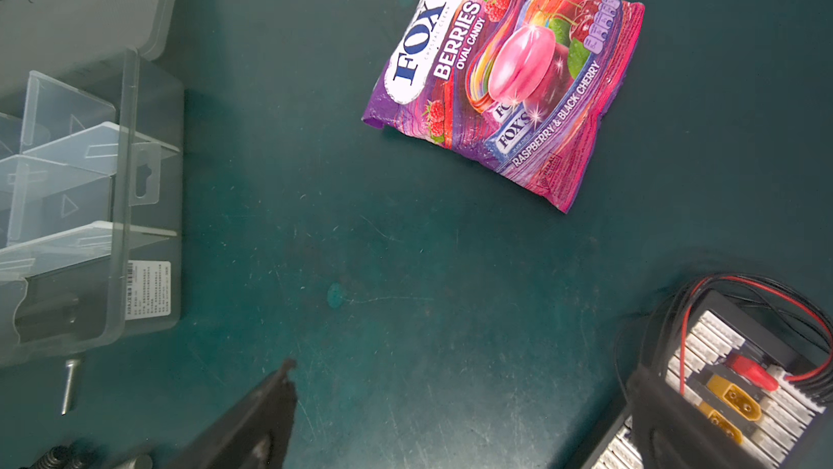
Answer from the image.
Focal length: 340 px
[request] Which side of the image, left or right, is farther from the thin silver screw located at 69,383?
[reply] right
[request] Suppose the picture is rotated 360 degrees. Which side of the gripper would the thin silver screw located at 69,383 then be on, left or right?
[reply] left
